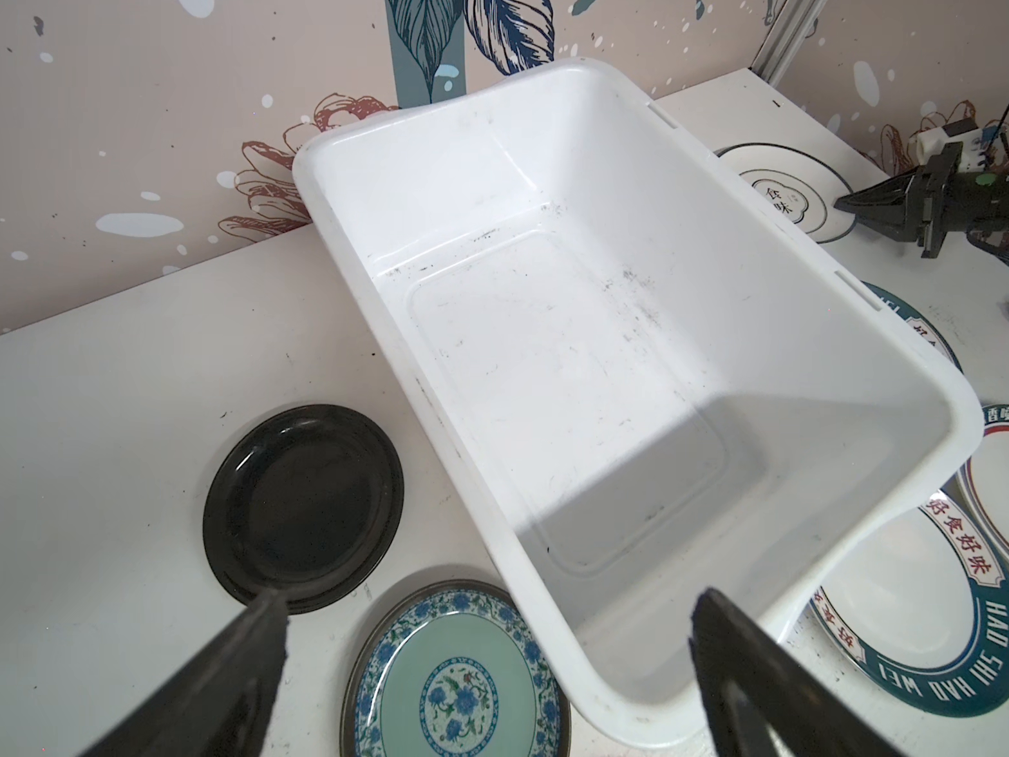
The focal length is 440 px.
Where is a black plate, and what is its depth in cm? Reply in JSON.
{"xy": [304, 500], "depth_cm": 35.1}
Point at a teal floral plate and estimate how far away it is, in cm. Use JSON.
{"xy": [454, 674], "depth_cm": 30.9}
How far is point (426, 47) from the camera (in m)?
0.450
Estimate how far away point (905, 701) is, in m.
0.313
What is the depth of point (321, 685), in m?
0.304
